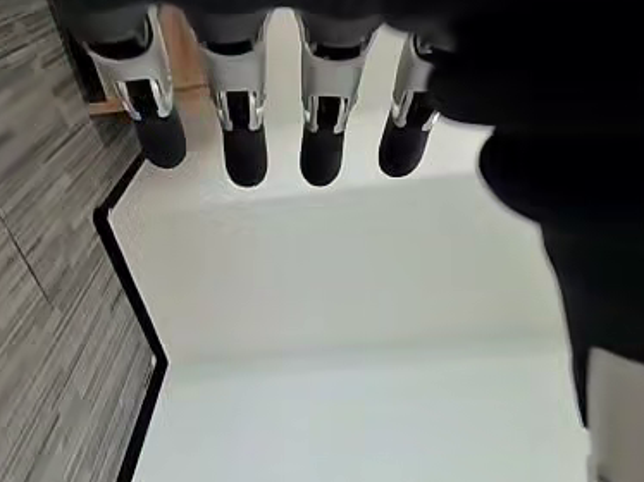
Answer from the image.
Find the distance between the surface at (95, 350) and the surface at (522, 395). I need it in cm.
About 110cm
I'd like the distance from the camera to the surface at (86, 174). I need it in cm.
About 146cm
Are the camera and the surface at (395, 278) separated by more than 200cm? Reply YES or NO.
NO
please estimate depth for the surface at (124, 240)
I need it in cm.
About 148cm
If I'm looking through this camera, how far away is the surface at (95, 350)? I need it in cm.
About 137cm
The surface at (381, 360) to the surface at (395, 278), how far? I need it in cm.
About 26cm
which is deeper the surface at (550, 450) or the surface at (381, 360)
The surface at (381, 360)
